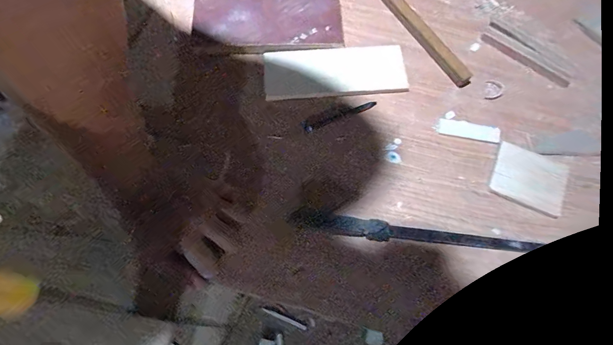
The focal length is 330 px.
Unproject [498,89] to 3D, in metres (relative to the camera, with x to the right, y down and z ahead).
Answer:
(0.264, -0.114, 0.452)

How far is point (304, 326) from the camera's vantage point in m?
1.012

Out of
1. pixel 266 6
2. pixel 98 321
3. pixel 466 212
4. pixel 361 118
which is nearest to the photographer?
pixel 98 321

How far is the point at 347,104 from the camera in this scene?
0.442 m

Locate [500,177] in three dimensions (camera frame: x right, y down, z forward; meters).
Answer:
(0.239, 0.007, 0.404)

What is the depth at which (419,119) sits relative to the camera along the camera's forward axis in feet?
1.422

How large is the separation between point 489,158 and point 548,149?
79mm

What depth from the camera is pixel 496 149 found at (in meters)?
0.419

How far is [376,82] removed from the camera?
445 millimetres

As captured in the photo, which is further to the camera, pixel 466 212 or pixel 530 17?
pixel 530 17

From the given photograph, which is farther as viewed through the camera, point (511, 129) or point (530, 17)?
point (530, 17)

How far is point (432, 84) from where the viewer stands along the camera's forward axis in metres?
0.454

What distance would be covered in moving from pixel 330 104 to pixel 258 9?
0.180m

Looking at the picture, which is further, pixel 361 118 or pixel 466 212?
pixel 361 118

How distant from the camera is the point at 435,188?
15.94 inches

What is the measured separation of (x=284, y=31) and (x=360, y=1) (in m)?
0.141

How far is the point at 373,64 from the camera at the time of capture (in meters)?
0.452

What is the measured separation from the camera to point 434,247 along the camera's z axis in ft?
1.237

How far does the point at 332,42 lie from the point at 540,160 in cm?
30.8

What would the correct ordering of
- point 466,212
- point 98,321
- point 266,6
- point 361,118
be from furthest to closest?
point 266,6 → point 361,118 → point 466,212 → point 98,321

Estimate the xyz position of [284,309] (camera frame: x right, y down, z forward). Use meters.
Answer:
(-0.069, 0.431, 1.028)

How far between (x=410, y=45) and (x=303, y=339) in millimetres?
883

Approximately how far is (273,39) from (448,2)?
27.3 centimetres
